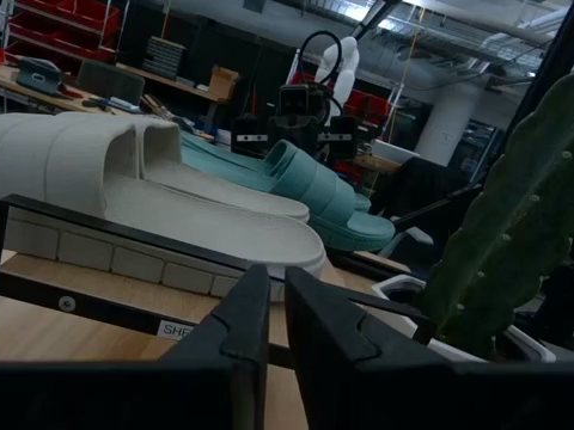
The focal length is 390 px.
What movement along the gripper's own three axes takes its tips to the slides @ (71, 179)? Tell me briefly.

That's 8.6 centimetres to the left, 1.3 centimetres up and 7.0 centimetres forward.

